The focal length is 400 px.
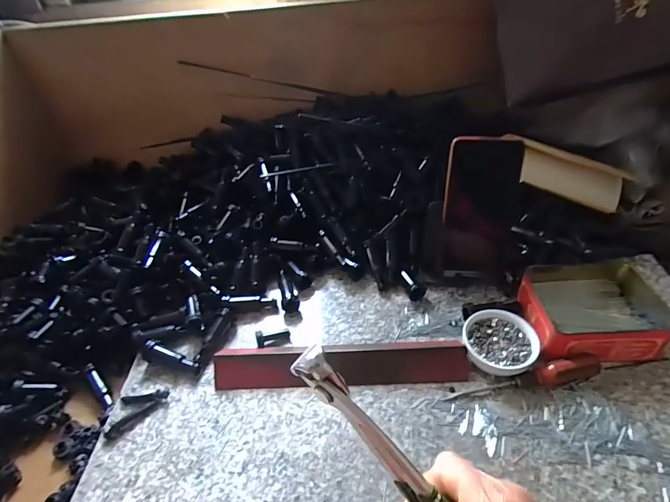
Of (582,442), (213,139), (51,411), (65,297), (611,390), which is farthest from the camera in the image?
(213,139)

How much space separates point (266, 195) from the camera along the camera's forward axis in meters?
0.560

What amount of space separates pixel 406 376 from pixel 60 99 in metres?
0.701

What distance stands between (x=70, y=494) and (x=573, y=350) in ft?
1.615

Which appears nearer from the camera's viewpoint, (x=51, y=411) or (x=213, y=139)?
(x=51, y=411)

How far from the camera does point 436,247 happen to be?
19.97 inches

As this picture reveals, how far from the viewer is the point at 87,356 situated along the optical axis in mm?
466

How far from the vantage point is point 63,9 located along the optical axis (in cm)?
70.0

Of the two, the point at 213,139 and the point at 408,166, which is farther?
the point at 213,139

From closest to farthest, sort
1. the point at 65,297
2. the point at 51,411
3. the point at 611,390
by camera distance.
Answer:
the point at 611,390, the point at 51,411, the point at 65,297

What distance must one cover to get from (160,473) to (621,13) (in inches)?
27.44

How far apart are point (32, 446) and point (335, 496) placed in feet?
1.072

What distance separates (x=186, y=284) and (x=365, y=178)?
10.91 inches

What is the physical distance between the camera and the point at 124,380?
0.447 metres

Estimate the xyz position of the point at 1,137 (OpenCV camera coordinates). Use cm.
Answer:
(-51.8, -17.6, 62.5)

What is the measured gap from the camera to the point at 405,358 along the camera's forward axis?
41.8 centimetres

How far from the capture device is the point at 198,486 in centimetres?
35.2

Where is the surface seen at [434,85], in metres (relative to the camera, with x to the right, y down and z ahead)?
(0.159, -0.264, 0.641)

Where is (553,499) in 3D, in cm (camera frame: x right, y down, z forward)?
(17.7, 20.2, 32.6)

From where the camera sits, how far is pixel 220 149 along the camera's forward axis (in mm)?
650

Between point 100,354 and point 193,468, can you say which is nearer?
point 193,468

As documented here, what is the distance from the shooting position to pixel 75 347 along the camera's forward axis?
0.469 metres
